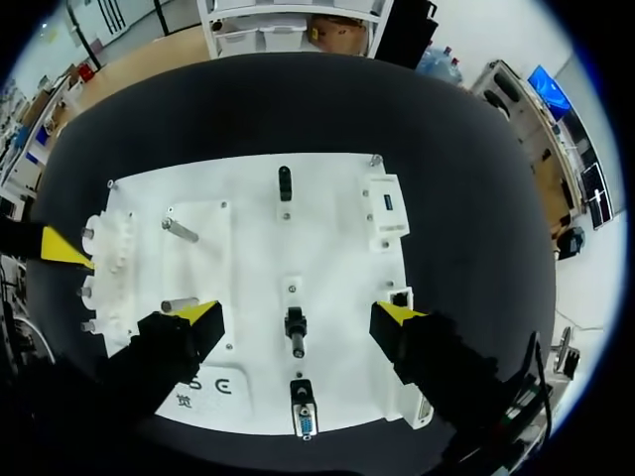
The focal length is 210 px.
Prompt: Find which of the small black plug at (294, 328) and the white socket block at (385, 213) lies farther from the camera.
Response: The white socket block

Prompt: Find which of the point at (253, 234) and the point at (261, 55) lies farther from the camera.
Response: The point at (261, 55)

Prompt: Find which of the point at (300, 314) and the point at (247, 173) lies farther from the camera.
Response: The point at (247, 173)

